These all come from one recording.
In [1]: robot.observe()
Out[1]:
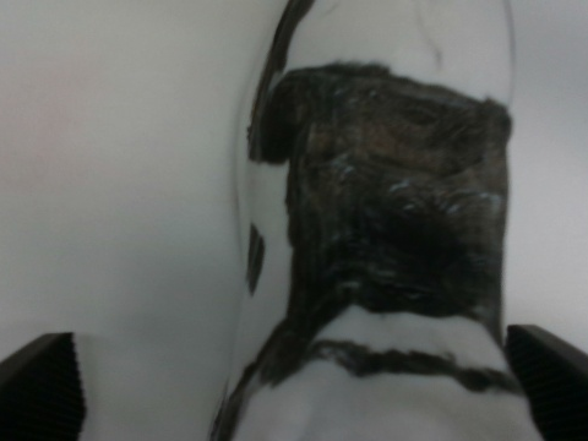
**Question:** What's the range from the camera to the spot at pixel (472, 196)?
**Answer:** 97 mm

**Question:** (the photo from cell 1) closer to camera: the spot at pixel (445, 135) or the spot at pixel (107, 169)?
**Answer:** the spot at pixel (445, 135)

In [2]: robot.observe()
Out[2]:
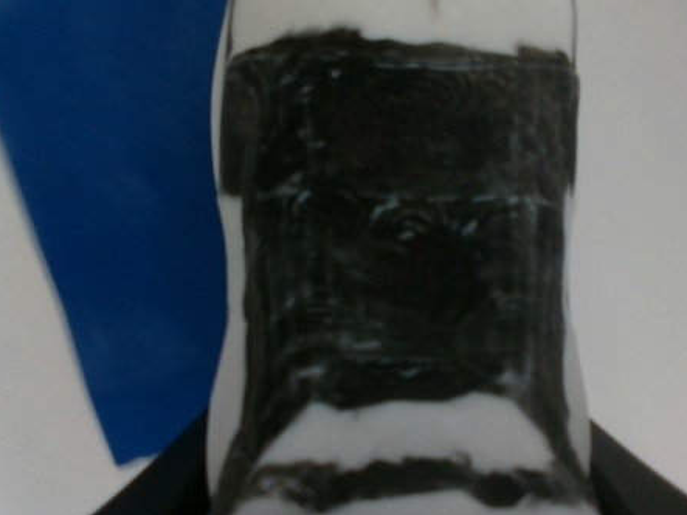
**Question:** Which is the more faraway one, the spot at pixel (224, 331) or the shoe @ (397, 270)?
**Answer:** the spot at pixel (224, 331)

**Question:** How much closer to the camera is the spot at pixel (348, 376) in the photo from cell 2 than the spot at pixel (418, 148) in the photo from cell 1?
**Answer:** 20 mm

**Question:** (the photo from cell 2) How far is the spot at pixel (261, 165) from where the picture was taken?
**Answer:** 87 mm

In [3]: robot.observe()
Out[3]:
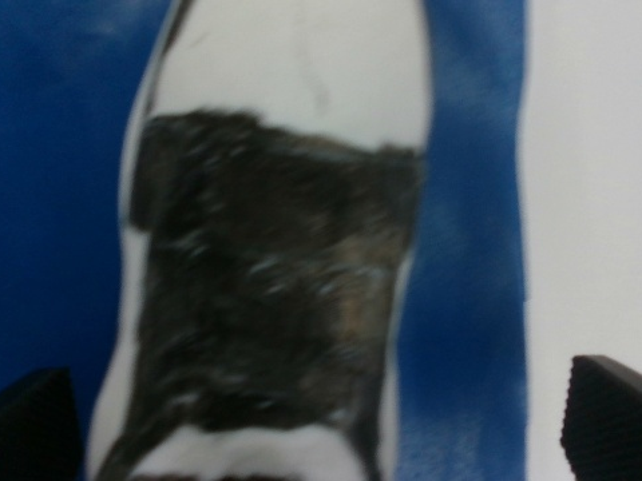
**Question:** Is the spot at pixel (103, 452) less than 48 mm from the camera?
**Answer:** no

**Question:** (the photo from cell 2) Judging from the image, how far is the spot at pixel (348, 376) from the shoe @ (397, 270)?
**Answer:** 13 mm

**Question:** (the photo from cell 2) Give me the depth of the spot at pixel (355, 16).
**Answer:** 87 mm

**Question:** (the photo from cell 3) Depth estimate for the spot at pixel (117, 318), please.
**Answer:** 129 mm

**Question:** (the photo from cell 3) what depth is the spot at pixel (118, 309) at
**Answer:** 129 mm

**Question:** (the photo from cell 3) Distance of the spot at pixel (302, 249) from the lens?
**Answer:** 93 mm

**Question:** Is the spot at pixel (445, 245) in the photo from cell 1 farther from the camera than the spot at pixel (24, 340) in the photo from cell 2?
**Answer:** no

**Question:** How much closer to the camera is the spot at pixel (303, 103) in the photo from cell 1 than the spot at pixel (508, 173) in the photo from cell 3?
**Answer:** 40 mm

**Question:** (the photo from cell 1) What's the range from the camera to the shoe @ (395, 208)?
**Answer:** 89 mm

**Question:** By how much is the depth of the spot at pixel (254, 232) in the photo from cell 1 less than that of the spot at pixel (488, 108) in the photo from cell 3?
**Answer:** 29 mm

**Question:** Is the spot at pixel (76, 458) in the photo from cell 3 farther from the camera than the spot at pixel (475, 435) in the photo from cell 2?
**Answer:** yes

